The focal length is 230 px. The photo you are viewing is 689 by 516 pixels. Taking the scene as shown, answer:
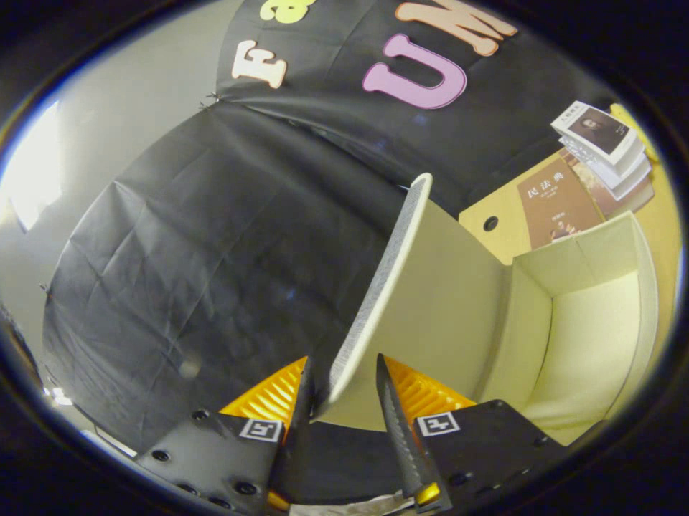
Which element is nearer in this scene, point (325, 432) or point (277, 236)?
point (325, 432)

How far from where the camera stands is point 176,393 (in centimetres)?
48.9

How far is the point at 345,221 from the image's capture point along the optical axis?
33.29 inches

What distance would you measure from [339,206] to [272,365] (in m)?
0.669

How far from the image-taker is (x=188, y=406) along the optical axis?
1.578 feet

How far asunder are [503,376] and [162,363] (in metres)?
0.875

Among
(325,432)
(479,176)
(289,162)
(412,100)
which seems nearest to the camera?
(325,432)

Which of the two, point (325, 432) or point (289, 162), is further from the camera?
point (289, 162)

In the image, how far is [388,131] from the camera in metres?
0.788

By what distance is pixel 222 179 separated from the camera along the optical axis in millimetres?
789

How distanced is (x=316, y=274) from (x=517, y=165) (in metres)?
0.861

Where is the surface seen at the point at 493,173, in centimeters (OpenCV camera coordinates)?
(56.0, -37.6, 70.7)

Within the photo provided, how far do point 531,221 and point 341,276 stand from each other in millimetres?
597

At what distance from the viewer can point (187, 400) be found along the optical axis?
0.490m

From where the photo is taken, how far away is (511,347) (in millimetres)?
195

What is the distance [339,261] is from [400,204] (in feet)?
1.236

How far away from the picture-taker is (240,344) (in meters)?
0.615

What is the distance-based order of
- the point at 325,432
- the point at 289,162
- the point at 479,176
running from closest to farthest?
the point at 325,432
the point at 479,176
the point at 289,162

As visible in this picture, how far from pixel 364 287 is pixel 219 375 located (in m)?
0.584

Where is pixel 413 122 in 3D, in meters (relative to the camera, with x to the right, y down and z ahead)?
(0.251, -0.578, 0.706)

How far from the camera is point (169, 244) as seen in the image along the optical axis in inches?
26.04

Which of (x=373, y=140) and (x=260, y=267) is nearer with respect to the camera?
(x=260, y=267)

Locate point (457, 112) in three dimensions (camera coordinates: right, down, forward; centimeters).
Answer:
(38.4, -57.6, 58.6)
